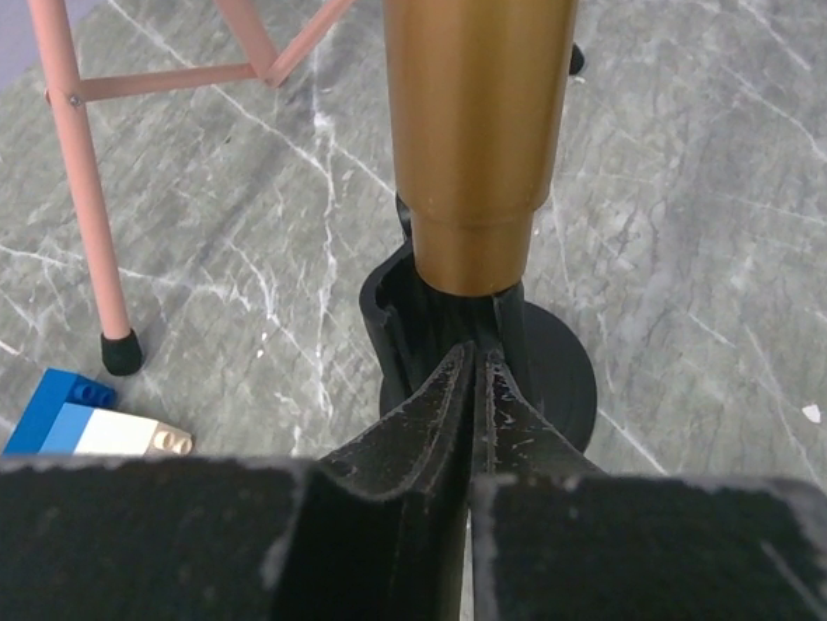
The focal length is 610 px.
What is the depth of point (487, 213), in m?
0.108
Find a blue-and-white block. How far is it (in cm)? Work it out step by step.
Pixel: (93, 431)
Opposite edges: (51, 429), (177, 429)
Apparent size = 177 - 51 = 126 px
Actual size ~ 6.3 cm
Distance from the camera = focal length * actual size / apparent size = 610 * 6.3 / 126 = 30.5 cm
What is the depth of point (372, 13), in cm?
48.1
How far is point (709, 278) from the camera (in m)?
0.348
